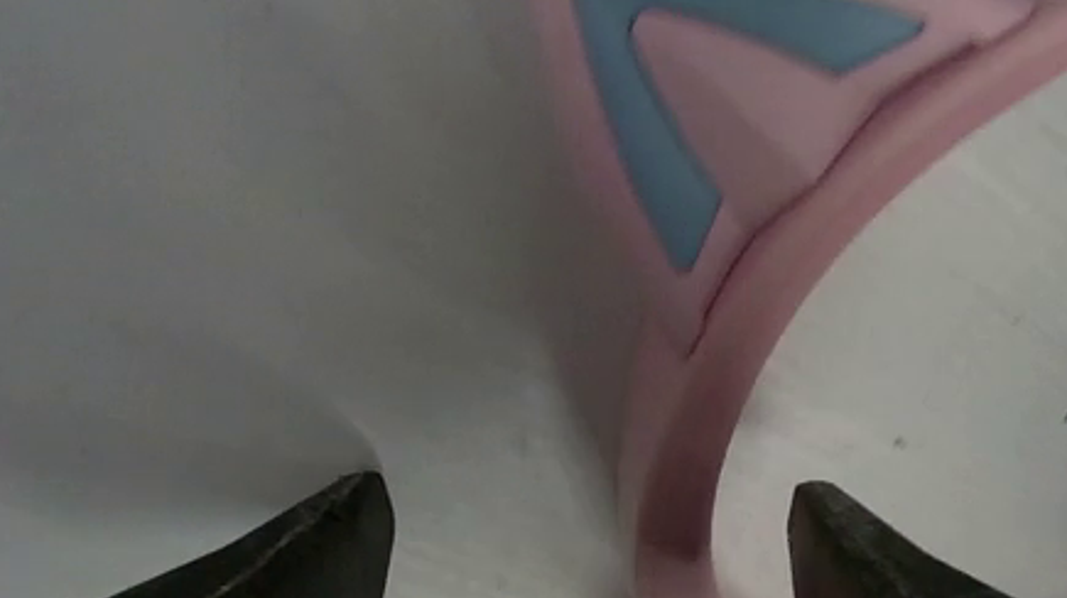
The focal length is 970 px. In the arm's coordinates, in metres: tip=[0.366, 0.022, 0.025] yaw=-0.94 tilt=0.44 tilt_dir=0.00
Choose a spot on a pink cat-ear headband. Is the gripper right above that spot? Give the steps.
Pink cat-ear headband: at (761, 72)
Spot straight below the gripper: (570, 466)
Gap right in the picture ≈ 0.018 m
Gap up in the picture ≈ 0.066 m
Picture right, in the arm's axes = (cos(yaw), sin(yaw)) = (cos(-0.94), sin(-0.94)) = (0.590, -0.808)
Picture up, in the arm's axes = (-sin(yaw), cos(yaw)) = (0.808, 0.590)
Move = gap right × picture right + gap up × picture up = 0.018 × (0.590, -0.808) + 0.066 × (0.808, 0.590) = (0.064, 0.024) m
Goal = tip + move = (0.366, 0.022) + (0.064, 0.024) = (0.430, 0.046) m
Length of the move = √(0.064² + 0.024²) = 0.068 m
Lined up (within 0.02 m)? 0.068 ≥ 0.02, so no
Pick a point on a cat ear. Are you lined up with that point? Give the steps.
Cat ear: at (722, 42)
Spot straight below the gripper: (570, 466)
Gap right in the picture ≈ 0.014 m
Gap up in the picture ≈ 0.069 m
Picture right, in the arm's axes = (cos(yaw), sin(yaw)) = (cos(-0.94), sin(-0.94)) = (0.590, -0.808)
Picture up, in the arm's axes = (-sin(yaw), cos(yaw)) = (0.808, 0.590)
Move = gap right × picture right + gap up × picture up = 0.014 × (0.590, -0.808) + 0.069 × (0.808, 0.590) = (0.064, 0.029) m
Goal = tip + move = (0.366, 0.022) + (0.064, 0.029) = (0.430, 0.051) m
Length of the move = √(0.064² + 0.029²) = 0.070 m
Lined up (within 0.02 m)? 0.070 ≥ 0.02, so no
